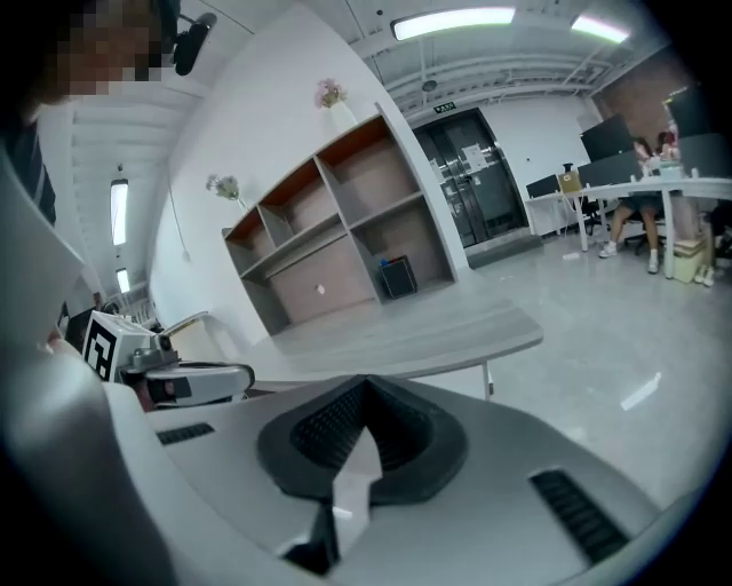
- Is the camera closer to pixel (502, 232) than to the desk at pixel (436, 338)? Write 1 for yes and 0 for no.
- 0
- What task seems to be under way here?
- No clear task can be made out
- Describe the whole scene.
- This is a wide, fisheye view of an office with white walls, a shiny pale floor and long ceiling lights. A mostly empty shelf unit with flowers on top stands behind a grey wood-look tabletop, and a dark double door is further back. Someone is sitting at a desk on the right, and part of another person with a blurred face is at the upper left.
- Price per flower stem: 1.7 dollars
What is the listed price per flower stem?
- 1.7 dollars
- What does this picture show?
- It shows a fisheye view from a gripper device in an office, with a shelf unit, a tabletop, a dark door and people at the sides.
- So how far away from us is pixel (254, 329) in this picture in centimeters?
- From the lens, pixel (254, 329) is about 103.3 centimetres away.
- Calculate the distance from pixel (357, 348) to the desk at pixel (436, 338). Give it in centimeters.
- The distance from pixel (357, 348) to the desk at pixel (436, 338) is 16.1 centimetres.
